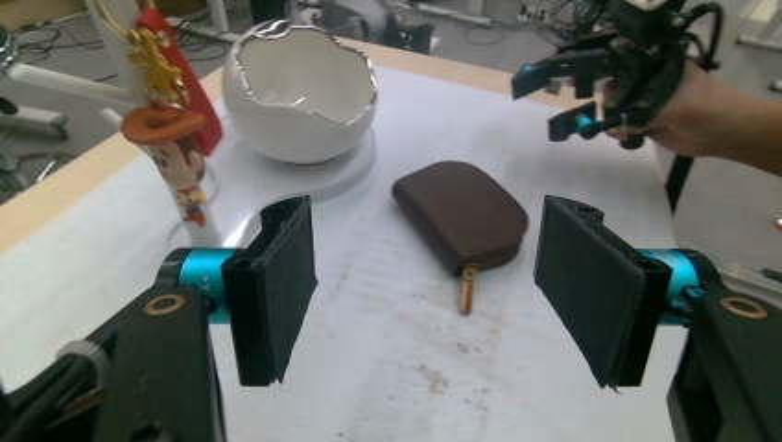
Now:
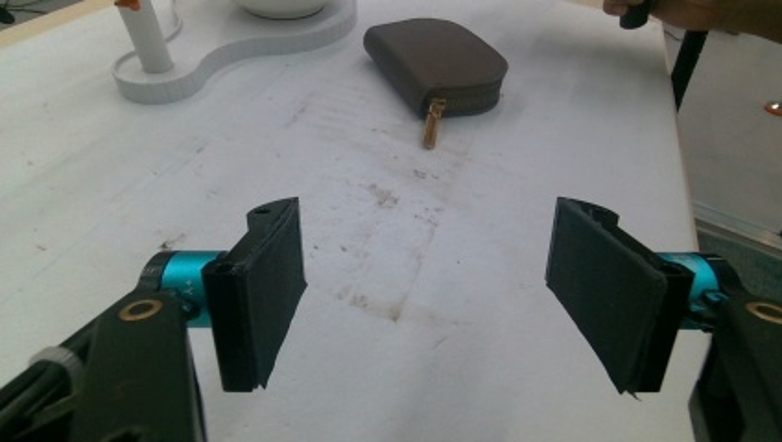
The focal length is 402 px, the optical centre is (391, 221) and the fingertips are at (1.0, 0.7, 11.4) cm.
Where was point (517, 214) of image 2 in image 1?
[556, 388]
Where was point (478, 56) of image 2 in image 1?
[501, 209]
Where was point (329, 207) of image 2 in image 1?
[387, 397]
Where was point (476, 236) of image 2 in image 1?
[524, 421]
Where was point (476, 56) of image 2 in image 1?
[499, 210]
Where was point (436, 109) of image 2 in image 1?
[470, 273]
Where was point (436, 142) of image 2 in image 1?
[472, 307]
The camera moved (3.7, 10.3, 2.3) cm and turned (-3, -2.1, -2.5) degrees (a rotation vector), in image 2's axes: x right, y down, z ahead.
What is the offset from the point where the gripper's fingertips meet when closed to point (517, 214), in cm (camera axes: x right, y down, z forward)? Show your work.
In image 1: (556, 388)
Lens distortion: small
Without the rotation = (556, 388) rotated by (3, 2.1, 2.5) degrees = (563, 373)
Disparity in y = 373 - 214 = 159 px
Pixels from centre = 373 - 221 = 152 px
Depth = (focal length * move down - pixels from centre * move ahead) / disparity = (402 * 10.3 - 152 * 2.3) / 159 = (4140.6 - 349.6) / 159 = 3791 / 159 = 23.8 cm
Right of the camera = (x - centre x) * depth / focal length = (517 - 391) * 23.8 / 402 = 7.5 cm
Down from the camera = (y - centre y) * depth / focal length = (214 - 221) * 23.8 / 402 = -0.4 cm
From the fingertips = (right, down, depth) - fingertips = (7.5, -0.4, 23.8) - (1.0, 0.7, 11.4) = (6.5, -1.1, 12.4) cm
Between the fingers? no
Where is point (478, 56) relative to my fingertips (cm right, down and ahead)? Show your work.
In image 1: (501, 209)
Lens distortion: small
Without the rotation = (501, 209) rotated by (3, 2.1, 2.5) degrees = (518, 193)
Disparity in y = 193 - 56 = 137 px
Pixels from centre = 193 - 221 = -28 px
Depth = (focal length * move down - pixels from centre * move ahead) / disparity = (402 * 10.3 - (-28) * 2.3) / 137 = (4140.6 - (-64.4)) / 137 = 4205 / 137 = 30.7 cm
Right of the camera = (x - centre x) * depth / focal length = (478 - 391) * 30.7 / 402 = 6.6 cm
Down from the camera = (y - centre y) * depth / focal length = (56 - 221) * 30.7 / 402 = -12.6 cm
From the fingertips = (right, down, depth) - fingertips = (6.6, -12.6, 30.7) - (1.0, 0.7, 11.4) = (5.6, -13.3, 19.3) cm
Between the fingers? no
